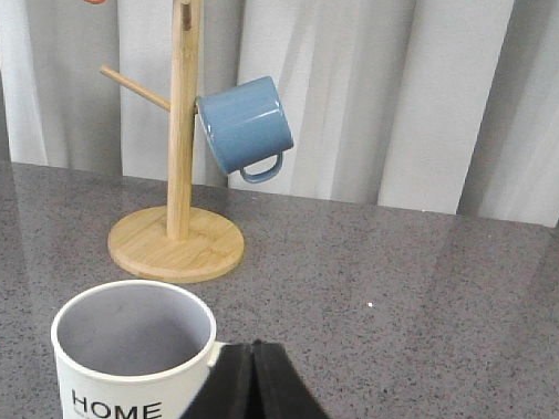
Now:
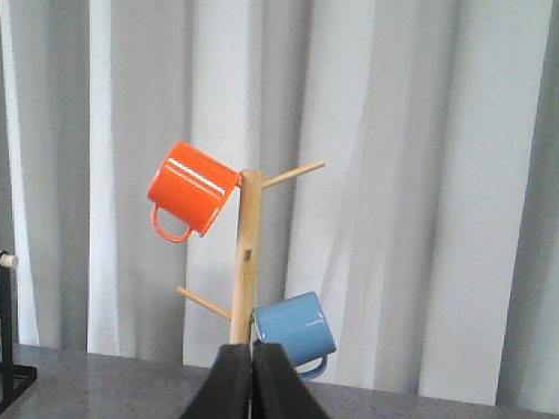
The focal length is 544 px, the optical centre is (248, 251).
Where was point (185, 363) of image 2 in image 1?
[125, 173]
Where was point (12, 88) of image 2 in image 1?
out of view
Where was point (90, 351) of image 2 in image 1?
[13, 160]
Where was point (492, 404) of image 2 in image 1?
[453, 212]
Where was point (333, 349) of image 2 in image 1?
[290, 145]
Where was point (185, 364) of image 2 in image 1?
[125, 175]
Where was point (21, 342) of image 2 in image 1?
out of view
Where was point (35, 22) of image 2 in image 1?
out of view
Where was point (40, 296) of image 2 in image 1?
out of view
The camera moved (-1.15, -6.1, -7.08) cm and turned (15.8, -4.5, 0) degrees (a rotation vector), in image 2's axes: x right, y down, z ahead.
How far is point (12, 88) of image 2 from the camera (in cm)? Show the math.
In image 1: out of view, so can't triangulate
Estimated depth ≈ 69.0 cm
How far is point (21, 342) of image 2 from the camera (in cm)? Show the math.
In image 1: out of view, so can't triangulate
Estimated depth ≈ 78.7 cm
